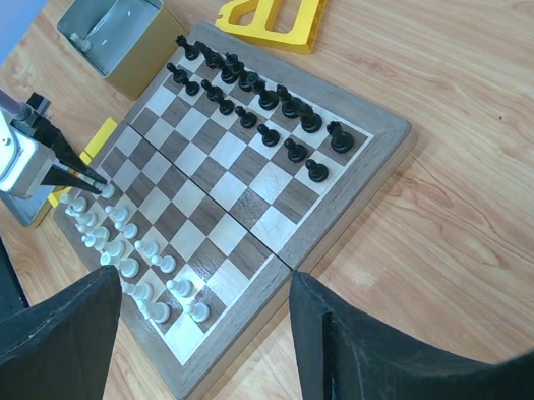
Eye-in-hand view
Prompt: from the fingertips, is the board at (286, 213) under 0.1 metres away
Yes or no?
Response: no

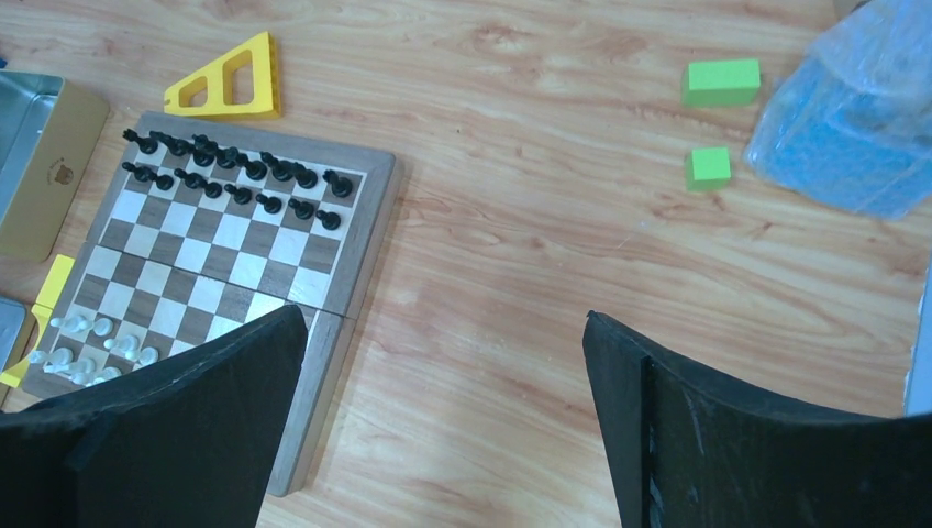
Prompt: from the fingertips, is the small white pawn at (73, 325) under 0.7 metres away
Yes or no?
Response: yes

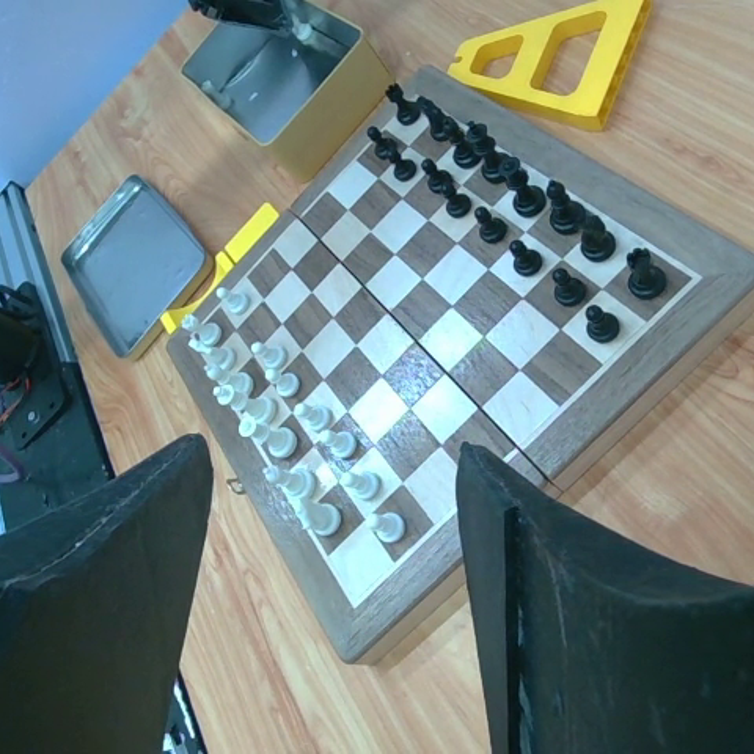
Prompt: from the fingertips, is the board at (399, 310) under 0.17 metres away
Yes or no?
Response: no

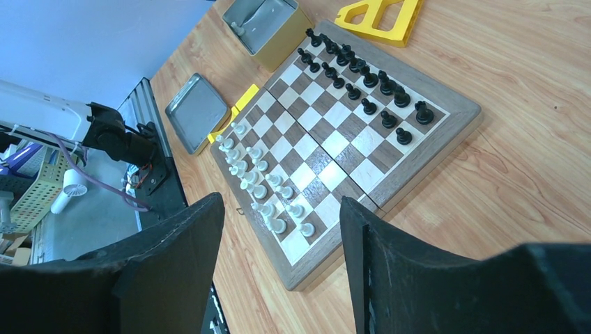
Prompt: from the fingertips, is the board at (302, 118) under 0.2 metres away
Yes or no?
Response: no

